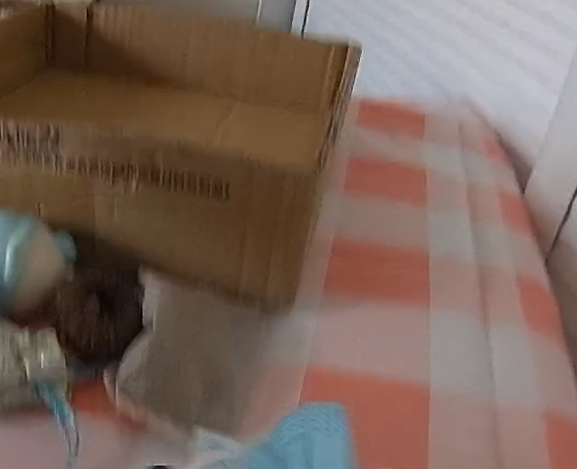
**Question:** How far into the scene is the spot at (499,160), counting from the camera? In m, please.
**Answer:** It's roughly 0.527 metres from the lens.

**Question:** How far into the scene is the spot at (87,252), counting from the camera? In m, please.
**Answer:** It's roughly 0.312 metres from the lens.

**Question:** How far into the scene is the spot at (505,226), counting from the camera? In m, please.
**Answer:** It's roughly 0.426 metres from the lens.

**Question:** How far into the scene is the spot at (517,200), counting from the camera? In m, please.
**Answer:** It's roughly 0.465 metres from the lens.

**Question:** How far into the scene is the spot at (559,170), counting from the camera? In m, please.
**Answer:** It's roughly 0.459 metres from the lens.

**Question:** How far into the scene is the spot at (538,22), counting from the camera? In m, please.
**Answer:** It's roughly 0.531 metres from the lens.

